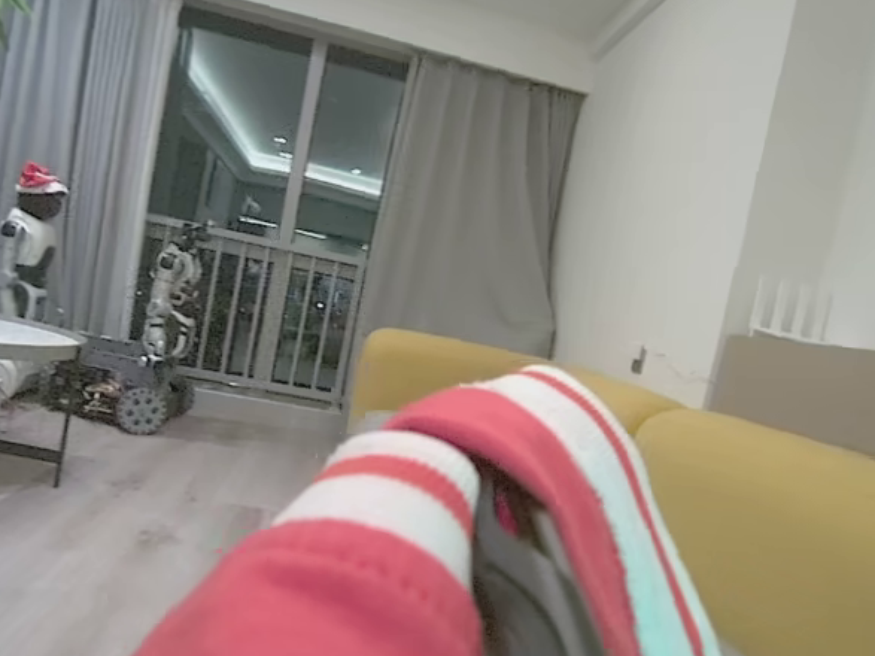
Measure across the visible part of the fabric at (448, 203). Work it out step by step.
True size ≈ 93.0 cm
Edges: (383, 195), (555, 216)
Apparent size = √((555 − 383)² + (216 − 195)²) = 173 px
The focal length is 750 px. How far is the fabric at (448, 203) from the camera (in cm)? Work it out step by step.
Depth = focal length × true size ÷ apparent size = 750 × 93.0 ÷ 173 = 403.2 cm
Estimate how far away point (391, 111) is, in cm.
419.2
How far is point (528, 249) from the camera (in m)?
3.978
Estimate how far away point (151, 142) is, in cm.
371.7
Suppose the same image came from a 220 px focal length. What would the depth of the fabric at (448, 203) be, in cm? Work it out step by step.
Depth = focal length × true size ÷ apparent size = 220 × 93.0 ÷ 173 = 118.3 cm
